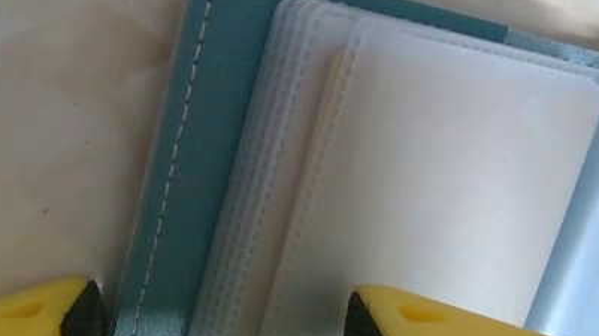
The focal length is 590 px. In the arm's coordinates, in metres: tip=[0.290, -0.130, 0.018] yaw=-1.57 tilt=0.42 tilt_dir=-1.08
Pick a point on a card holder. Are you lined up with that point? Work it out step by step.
Card holder: at (199, 181)
Where the gripper would land: (223, 310)
Error right in the picture ≈ -0.003 m
Error up in the picture ≈ 0.022 m
Picture right, in the arm's axes = (cos(yaw), sin(yaw)) = (cos(-1.57), sin(-1.57)) = (0.001, -1.000)
Picture up, in the arm's axes = (-sin(yaw), cos(yaw)) = (1.000, 0.001)
Move = error right * picture right + error up * picture up = -0.003 * (0.001, -1.000) + 0.022 * (1.000, 0.001) = (0.022, 0.003) m
Target = tip + move = (0.290, -0.130) + (0.022, 0.003) = (0.312, -0.127) m
Distance to move = sqrt(0.022^2 + 0.003^2) = 0.022 m
Lined up (within 0.02 m)? 0.022 >= 0.02, so no
